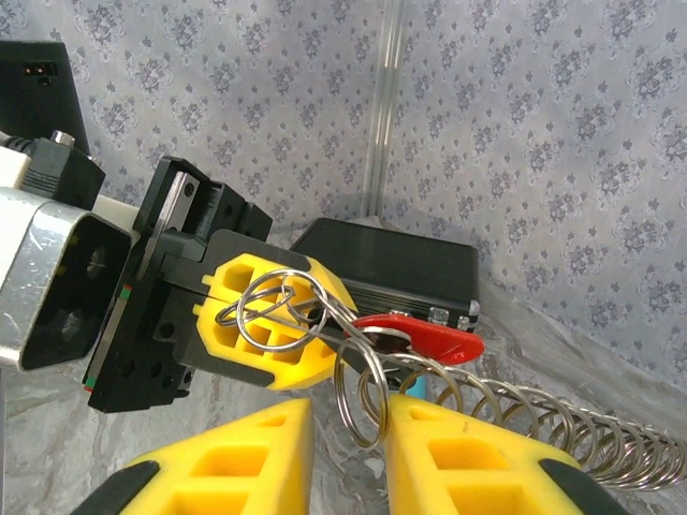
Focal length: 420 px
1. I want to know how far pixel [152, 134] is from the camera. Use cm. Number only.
68.6
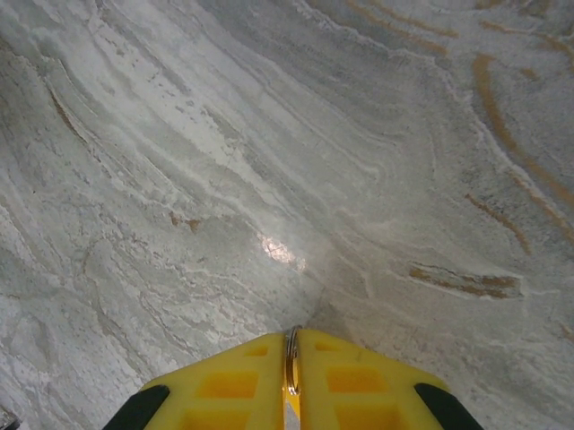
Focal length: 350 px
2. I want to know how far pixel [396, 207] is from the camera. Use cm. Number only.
8.5
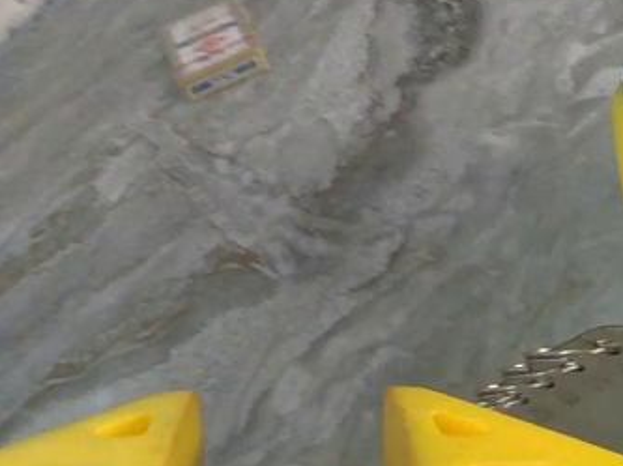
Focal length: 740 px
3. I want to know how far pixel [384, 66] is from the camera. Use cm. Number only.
45.9
